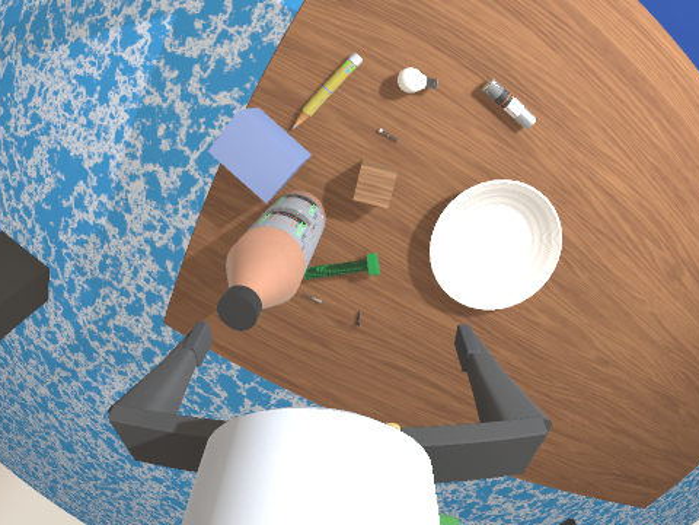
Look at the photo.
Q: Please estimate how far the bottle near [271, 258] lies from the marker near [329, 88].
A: 20cm
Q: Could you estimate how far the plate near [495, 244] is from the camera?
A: 43cm
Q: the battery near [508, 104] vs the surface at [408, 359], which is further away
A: The surface at [408, 359]
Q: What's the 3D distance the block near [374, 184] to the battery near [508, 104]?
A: 17cm
